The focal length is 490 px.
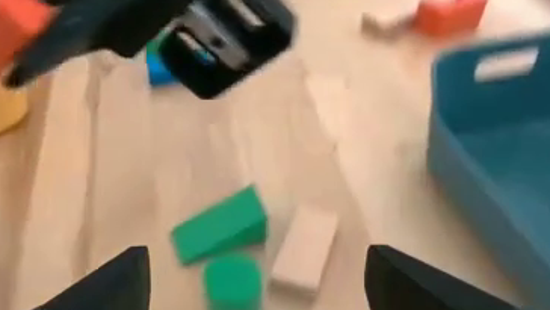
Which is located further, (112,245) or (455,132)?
(455,132)

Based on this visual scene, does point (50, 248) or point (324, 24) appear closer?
point (50, 248)

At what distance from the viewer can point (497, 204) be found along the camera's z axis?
0.948 ft

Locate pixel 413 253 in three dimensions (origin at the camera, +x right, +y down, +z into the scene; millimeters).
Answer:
(85, 62, 318)

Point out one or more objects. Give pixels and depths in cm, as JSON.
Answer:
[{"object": "green wedge", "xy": [219, 224], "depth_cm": 31.1}, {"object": "tan block", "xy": [302, 248], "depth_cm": 30.2}, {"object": "green cylinder", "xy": [233, 304], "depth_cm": 22.4}]

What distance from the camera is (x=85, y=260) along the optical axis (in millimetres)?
303

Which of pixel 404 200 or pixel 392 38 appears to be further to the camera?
pixel 392 38

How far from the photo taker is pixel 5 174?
0.357 metres

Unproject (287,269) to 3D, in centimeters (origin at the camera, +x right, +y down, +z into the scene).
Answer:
(0.7, 6.8, 29.1)

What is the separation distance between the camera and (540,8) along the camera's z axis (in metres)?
0.544

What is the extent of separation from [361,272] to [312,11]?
0.326 m

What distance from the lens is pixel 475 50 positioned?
34.8cm

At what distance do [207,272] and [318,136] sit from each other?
0.188 metres

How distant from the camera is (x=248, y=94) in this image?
0.435 metres

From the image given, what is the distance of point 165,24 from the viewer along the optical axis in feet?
0.592

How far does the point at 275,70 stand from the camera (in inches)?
18.19

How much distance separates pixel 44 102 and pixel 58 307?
15.82 inches

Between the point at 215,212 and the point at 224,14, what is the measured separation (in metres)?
0.154
